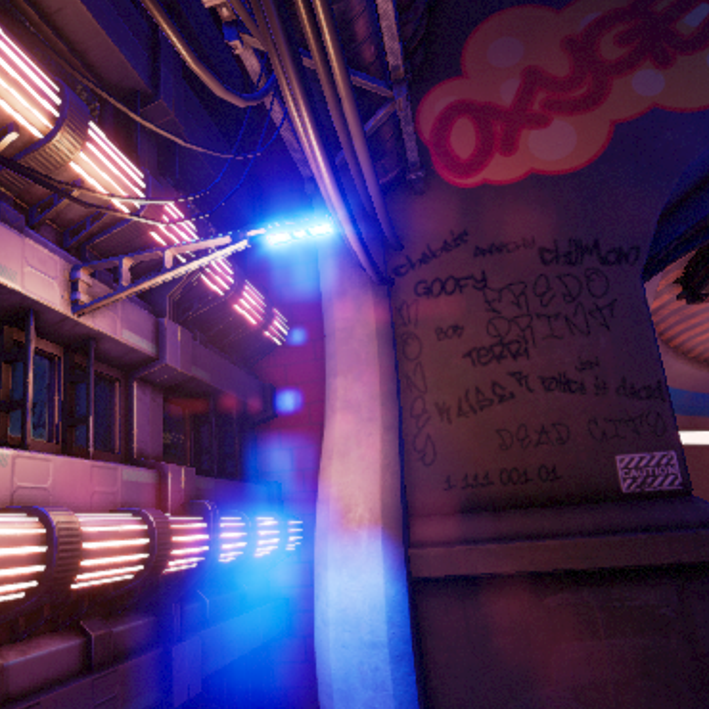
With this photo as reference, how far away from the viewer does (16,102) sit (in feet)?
19.5

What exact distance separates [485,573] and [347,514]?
3274mm

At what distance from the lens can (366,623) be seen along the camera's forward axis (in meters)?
7.19

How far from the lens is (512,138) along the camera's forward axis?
1261 cm

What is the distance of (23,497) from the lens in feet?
19.0

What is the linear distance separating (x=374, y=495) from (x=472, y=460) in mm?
3544

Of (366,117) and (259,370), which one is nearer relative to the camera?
(366,117)

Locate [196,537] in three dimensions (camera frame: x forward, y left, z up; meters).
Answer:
(8.20, 2.20, -2.52)

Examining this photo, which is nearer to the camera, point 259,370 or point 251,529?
point 251,529

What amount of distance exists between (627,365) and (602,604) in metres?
4.00

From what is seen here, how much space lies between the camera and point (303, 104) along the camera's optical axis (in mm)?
5712

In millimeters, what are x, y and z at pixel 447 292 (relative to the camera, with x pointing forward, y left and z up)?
(12071, -1719, 1191)

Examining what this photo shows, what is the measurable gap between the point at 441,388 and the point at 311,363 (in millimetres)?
3837

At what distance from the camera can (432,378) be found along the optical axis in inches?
461

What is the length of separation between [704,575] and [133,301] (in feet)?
31.4

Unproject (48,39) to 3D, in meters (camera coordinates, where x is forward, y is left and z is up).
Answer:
(8.51, 4.44, 4.55)

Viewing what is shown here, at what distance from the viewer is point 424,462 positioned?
37.3ft

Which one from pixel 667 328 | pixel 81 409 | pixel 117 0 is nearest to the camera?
pixel 81 409

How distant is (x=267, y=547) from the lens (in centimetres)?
1124

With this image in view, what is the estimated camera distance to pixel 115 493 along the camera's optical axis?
740 centimetres

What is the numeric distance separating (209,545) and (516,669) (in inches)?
208

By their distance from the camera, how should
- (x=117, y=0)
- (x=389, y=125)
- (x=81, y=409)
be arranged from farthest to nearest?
(x=389, y=125) > (x=117, y=0) > (x=81, y=409)

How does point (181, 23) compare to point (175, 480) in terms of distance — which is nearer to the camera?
point (175, 480)
